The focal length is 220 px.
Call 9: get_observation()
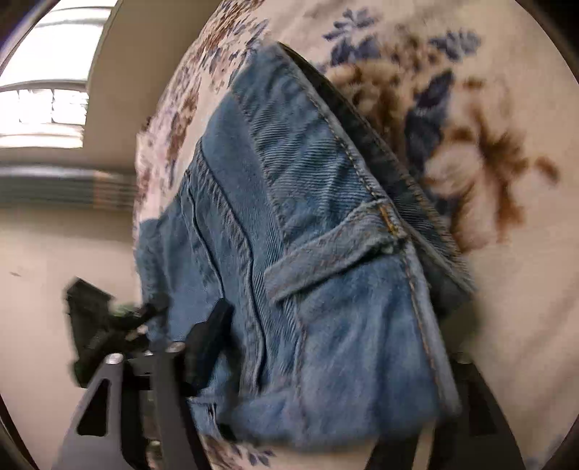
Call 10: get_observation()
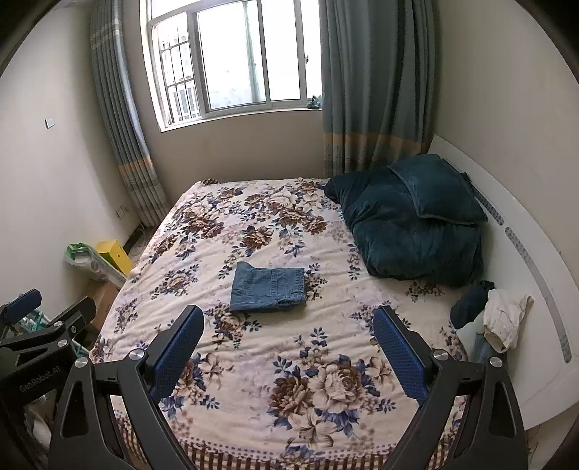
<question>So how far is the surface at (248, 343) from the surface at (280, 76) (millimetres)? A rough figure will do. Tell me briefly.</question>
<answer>Roughly 1774 mm.</answer>
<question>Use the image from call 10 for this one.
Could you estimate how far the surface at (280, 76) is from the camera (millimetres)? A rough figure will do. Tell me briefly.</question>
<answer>Depth: 1361 mm.</answer>
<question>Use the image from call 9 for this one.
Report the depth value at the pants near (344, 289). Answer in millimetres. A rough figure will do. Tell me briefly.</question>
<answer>Depth: 62 mm.</answer>
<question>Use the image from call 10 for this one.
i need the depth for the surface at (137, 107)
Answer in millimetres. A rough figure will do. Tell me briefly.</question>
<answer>Approximately 1351 mm.</answer>
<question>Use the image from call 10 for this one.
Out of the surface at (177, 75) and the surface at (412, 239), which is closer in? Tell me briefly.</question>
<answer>The surface at (412, 239).</answer>
